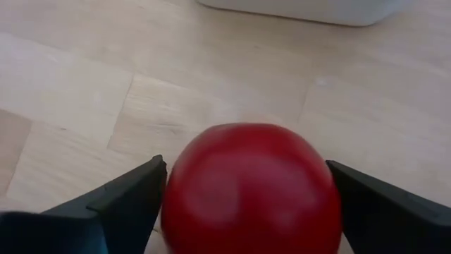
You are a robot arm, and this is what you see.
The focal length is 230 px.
(1) If the robot picked up the white basket at x=351, y=13 and carried it over to the glossy red tomato at x=251, y=202, would it move up or down in the image?
Solution: down
(2) would the white basket at x=351, y=13 travel farther from the camera or closer to it on its way to the glossy red tomato at x=251, y=202?
Solution: closer
(3) To bring the glossy red tomato at x=251, y=202 to the white basket at x=351, y=13, is the motion to the right or to the left in the image?
Solution: right
